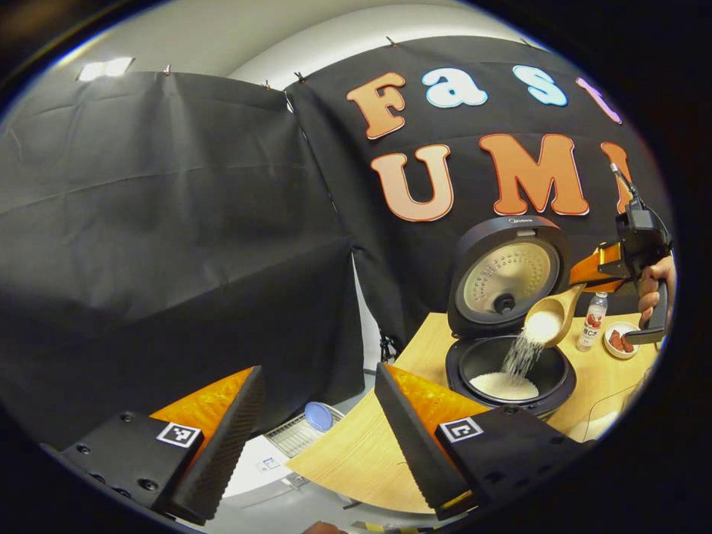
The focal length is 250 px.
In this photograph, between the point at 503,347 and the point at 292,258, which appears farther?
the point at 292,258

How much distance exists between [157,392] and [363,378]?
125.5 cm

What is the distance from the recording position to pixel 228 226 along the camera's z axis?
25.34 inches

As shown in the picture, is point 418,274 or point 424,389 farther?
point 418,274

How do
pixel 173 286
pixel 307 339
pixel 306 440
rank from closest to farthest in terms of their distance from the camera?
pixel 173 286, pixel 307 339, pixel 306 440

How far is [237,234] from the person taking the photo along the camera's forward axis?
0.67 meters

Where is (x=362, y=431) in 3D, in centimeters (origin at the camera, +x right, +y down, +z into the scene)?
(3.1, 38.2, 39.1)

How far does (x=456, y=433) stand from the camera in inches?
2.45

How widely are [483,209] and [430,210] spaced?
0.21 metres

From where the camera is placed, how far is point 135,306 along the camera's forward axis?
0.38 meters

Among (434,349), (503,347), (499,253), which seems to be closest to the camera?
(499,253)

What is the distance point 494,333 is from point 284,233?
29.55 inches

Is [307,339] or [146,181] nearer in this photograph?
[146,181]

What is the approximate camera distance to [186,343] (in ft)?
1.64

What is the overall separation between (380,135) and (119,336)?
1182 mm

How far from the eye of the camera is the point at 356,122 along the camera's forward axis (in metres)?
0.91

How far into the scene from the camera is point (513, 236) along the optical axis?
0.954ft

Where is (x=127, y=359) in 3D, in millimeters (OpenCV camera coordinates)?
(-544, 265, 347)

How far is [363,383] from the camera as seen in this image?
144.3cm

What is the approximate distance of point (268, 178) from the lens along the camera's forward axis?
2.647 ft

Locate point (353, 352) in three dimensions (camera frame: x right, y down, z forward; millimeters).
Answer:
(1, 559, 1324)

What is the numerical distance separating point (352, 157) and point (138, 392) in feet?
4.30

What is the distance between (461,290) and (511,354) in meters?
0.23
